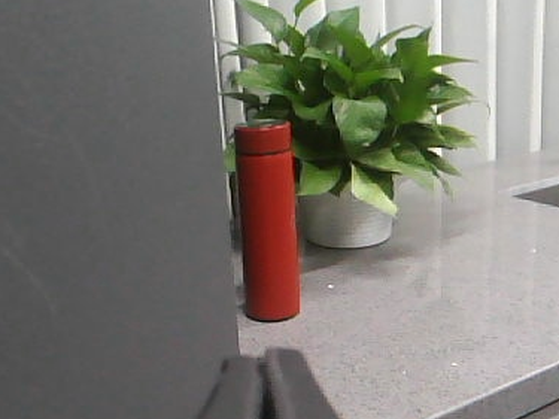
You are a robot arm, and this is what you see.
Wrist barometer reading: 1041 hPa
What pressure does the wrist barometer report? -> 1041 hPa
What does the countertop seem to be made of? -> It seems to be made of speckled grey stone or a stone-like composite.
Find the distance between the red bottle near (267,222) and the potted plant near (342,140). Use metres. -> 0.171
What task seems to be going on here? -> Perhaps approaching a bottle to grasp it
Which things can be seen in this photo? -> A red bottle, a potted plant, a grey countertop, a dark grey panel and gripper fingers
